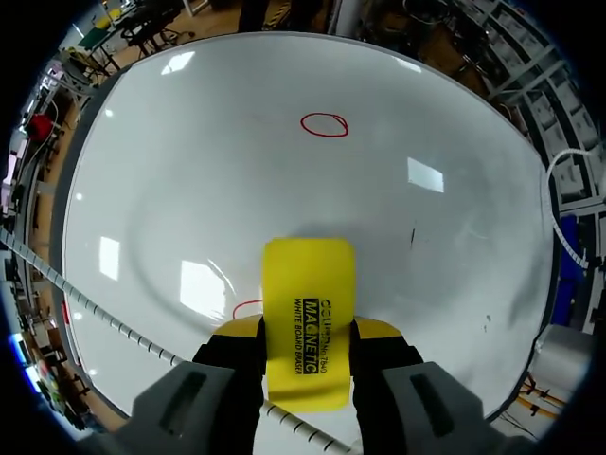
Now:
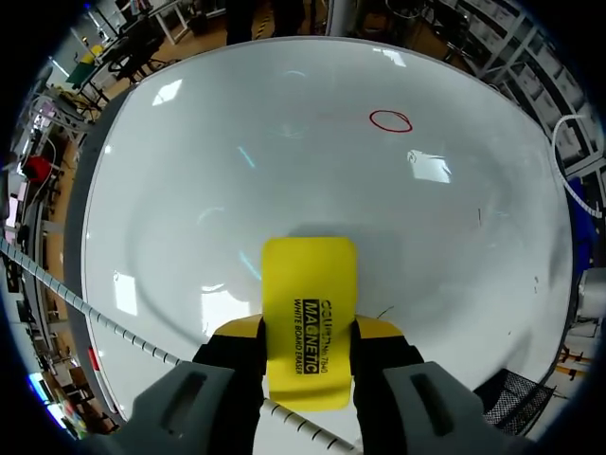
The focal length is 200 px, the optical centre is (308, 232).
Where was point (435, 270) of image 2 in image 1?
hidden
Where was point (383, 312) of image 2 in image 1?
hidden
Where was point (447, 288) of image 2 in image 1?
hidden
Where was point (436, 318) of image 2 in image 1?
hidden
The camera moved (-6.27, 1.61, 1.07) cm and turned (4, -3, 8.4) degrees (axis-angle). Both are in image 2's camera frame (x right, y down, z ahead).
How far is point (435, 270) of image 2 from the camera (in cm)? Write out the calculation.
Match in image 1: hidden, so can't triangulate
Estimated depth ~ 12.3 cm
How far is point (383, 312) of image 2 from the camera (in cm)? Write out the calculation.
Match in image 1: hidden, so can't triangulate
Estimated depth ~ 12.0 cm
